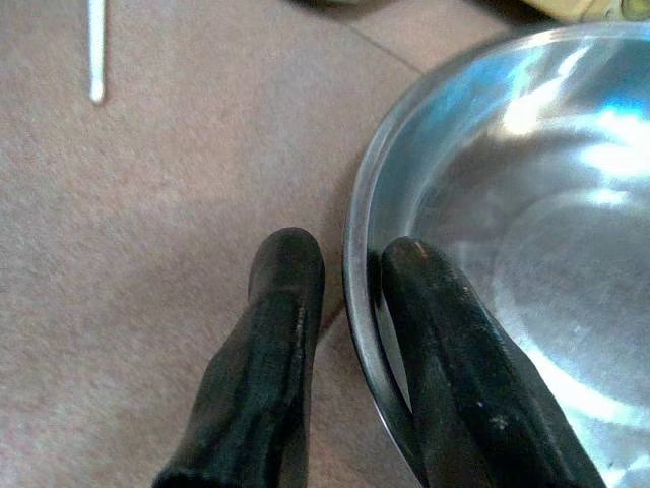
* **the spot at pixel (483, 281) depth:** 4.8 inches
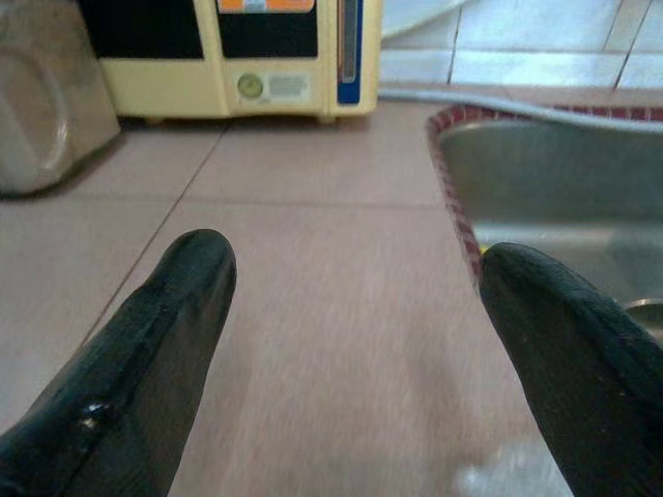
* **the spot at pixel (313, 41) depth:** 12.0 inches
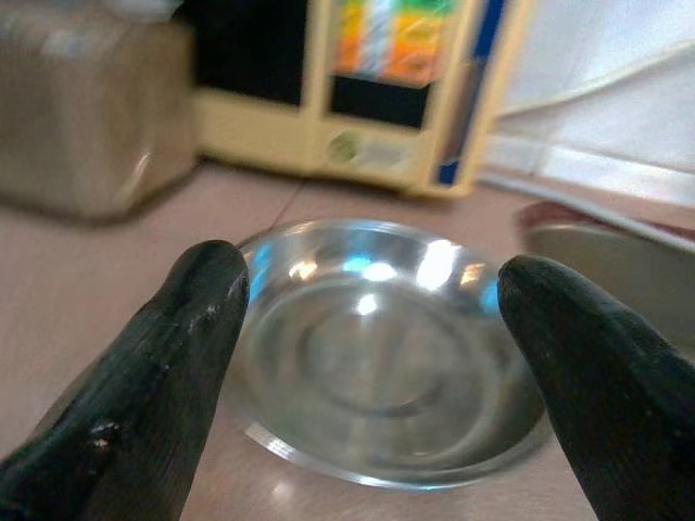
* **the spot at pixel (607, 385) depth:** 2.6 inches
